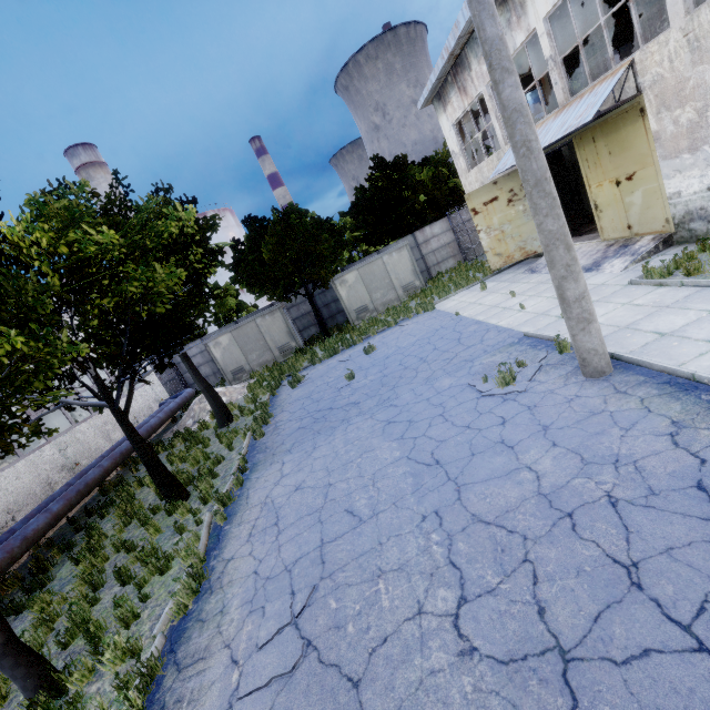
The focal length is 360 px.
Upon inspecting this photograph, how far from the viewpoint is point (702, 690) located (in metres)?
2.56

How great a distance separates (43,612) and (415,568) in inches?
307

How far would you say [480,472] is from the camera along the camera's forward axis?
18.5ft

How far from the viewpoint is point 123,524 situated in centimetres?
991

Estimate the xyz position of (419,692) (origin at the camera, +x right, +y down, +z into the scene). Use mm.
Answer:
(606, 3154, 3314)

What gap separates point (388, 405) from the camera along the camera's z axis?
9547mm

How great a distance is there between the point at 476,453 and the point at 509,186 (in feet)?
46.8

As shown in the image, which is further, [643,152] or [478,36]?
[643,152]

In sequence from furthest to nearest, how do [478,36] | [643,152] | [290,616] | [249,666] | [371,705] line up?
[643,152] → [478,36] → [290,616] → [249,666] → [371,705]

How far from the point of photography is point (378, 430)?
8.46 metres

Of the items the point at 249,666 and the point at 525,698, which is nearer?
the point at 525,698

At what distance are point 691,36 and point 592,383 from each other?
28.8ft

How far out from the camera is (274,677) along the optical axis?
13.3 ft

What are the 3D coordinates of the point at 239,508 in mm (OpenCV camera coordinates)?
(-2635, 3493, 8070)

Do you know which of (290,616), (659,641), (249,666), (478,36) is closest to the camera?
(659,641)

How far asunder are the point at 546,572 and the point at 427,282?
22.6 meters

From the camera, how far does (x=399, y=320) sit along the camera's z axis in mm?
18562

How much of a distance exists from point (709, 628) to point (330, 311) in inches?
982

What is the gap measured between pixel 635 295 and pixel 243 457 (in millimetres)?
11231

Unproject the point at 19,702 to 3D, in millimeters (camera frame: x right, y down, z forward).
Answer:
(-5262, 5453, 5566)

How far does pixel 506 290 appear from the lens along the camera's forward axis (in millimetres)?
14836

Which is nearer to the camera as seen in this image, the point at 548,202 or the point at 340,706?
the point at 340,706

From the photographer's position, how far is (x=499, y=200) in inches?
640
